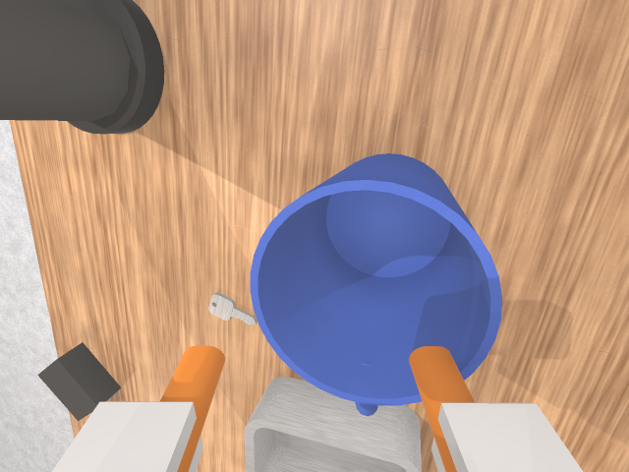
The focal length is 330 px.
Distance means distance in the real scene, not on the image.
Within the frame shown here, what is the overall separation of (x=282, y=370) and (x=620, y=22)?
287mm

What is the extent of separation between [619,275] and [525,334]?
59 mm

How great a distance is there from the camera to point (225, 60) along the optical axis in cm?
20.4

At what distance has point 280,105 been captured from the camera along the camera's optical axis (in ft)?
0.667

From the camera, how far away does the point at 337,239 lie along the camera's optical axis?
0.706 feet

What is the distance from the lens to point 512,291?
0.200 meters

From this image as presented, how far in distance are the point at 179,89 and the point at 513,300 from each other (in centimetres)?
25.0

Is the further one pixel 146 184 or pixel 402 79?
pixel 146 184

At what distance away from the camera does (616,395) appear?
0.202m

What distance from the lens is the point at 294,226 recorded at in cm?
14.1

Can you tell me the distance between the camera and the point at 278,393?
0.249 m

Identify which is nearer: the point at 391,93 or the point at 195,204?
the point at 391,93

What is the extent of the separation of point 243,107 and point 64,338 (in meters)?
0.296

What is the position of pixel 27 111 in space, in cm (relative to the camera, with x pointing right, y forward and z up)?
(-14.4, 16.6, 6.2)

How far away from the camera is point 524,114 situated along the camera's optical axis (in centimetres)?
17.2

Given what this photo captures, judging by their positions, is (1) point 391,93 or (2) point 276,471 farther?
(2) point 276,471

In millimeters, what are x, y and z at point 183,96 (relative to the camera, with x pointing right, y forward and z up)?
(-86, 218, 92)
